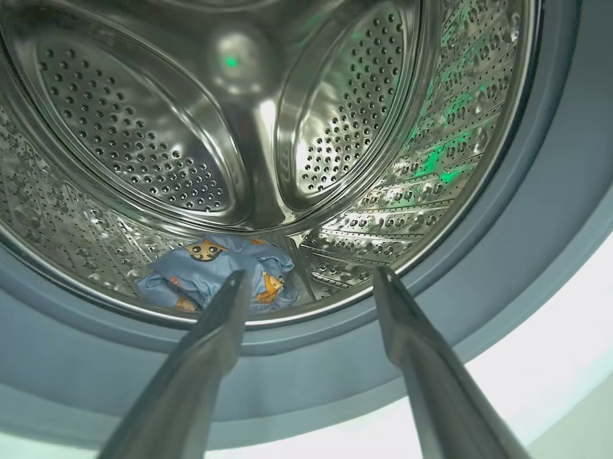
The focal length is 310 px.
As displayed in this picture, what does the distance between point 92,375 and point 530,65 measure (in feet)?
0.952

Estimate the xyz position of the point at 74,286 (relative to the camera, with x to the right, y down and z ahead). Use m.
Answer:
(-0.136, 0.034, 0.187)

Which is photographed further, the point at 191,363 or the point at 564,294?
the point at 564,294

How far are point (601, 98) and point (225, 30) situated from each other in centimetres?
32.6

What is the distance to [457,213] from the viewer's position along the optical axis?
0.231 m

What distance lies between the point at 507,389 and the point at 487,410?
216 mm

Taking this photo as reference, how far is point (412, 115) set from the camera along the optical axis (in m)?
0.421

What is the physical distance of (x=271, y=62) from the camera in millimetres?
354

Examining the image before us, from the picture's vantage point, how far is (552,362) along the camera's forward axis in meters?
0.208

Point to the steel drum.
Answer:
(168, 159)

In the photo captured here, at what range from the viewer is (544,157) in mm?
172

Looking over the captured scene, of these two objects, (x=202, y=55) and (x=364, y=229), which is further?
(x=364, y=229)

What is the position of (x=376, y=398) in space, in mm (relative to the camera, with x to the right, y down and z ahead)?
(41, 100, 183)

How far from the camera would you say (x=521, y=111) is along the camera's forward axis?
0.188 metres

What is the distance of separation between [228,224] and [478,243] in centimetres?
36.6

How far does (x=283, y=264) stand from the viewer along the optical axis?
338 mm

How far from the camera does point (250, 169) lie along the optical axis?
0.437 meters

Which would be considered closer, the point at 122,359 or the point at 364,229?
the point at 122,359

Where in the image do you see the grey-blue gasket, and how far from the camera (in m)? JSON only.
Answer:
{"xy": [487, 254], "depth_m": 0.198}
